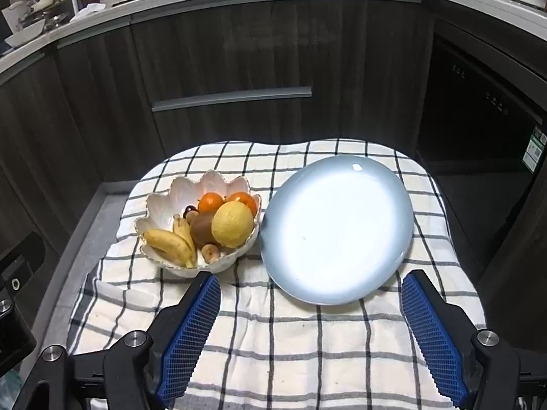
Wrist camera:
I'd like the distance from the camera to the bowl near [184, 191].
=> approx. 19.8in
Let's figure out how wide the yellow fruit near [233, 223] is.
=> approx. 2.1in
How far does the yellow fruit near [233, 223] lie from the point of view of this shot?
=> approx. 15.3in
